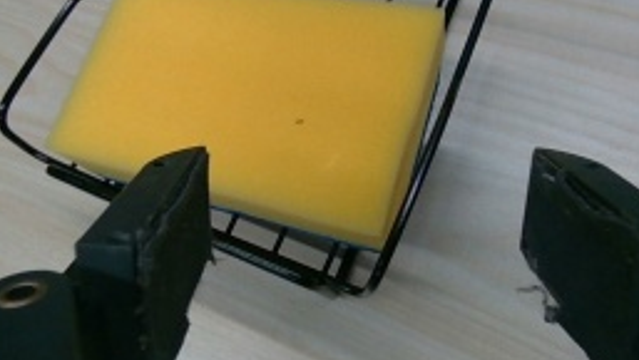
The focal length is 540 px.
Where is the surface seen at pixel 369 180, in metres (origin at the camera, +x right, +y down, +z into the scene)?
(0.013, 0.000, 0.146)

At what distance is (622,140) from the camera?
0.643ft

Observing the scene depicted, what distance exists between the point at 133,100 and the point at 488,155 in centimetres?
12.9

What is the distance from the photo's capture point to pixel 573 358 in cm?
17.7

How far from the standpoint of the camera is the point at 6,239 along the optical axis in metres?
0.239

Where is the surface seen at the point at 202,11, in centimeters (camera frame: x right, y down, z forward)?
(-3.9, -5.6, 17.6)

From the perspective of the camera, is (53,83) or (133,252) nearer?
(133,252)

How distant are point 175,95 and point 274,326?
9.1 cm

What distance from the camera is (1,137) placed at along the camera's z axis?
0.259 meters

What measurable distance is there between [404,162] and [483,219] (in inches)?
2.53

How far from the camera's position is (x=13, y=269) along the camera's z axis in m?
0.233

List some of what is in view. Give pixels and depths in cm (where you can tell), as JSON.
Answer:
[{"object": "yellow sponge", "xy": [259, 98], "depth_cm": 16.1}, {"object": "black wire basket", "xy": [473, 40]}]

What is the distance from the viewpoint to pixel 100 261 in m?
0.069

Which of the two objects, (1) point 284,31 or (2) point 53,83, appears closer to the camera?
(1) point 284,31

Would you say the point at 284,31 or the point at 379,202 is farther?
the point at 284,31

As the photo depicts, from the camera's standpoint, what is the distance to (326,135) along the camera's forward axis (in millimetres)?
153

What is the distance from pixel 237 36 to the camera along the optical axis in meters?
0.170

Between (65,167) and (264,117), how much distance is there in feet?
0.282
